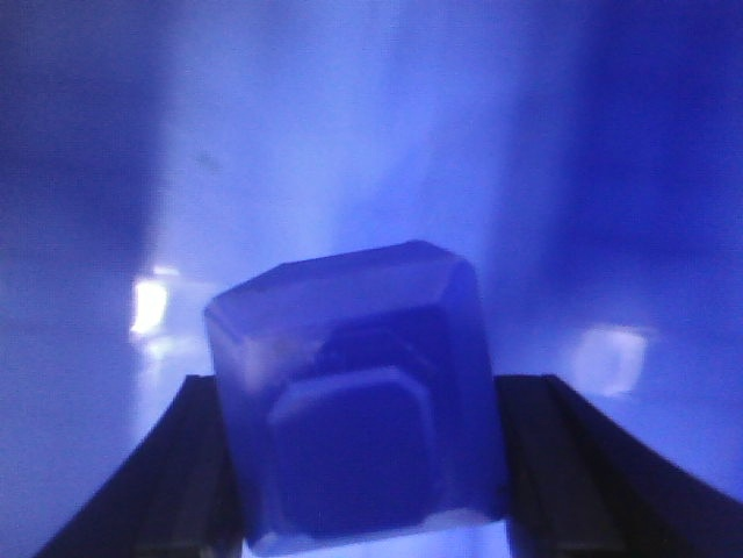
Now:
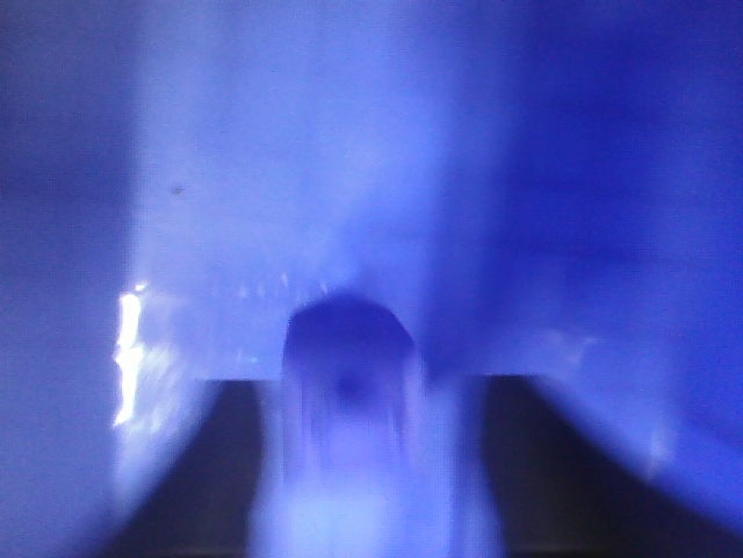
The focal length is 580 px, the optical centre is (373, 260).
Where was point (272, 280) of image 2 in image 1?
hidden
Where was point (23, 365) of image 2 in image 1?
[26, 353]
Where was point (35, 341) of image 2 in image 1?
[39, 327]
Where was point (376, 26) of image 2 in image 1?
out of view
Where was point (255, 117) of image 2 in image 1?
[291, 75]
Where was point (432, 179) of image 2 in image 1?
[494, 154]
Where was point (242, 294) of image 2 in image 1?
hidden
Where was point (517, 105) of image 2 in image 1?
[600, 67]
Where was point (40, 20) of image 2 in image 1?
out of view
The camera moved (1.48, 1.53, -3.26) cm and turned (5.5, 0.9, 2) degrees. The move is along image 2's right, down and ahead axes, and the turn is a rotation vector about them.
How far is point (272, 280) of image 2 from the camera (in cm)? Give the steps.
In image 1: hidden, so can't triangulate
Estimated depth: about 24.9 cm
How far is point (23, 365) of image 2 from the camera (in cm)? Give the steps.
In image 1: (26, 353)
Lens distortion: small
Without the rotation = (26, 353) rotated by (-5.5, -0.9, -2) degrees = (10, 425)
Disparity in y = 425 - 365 = 60 px
Pixels from centre = 425 - 260 = 165 px
Depth = (focal length * move down - pixels from centre * move ahead) / disparity = (580 * 1.53 - 165 * (-3.26)) / 60 = (887.4 - (-537.9)) / 60 = 1425.3 / 60 = 23.8 cm
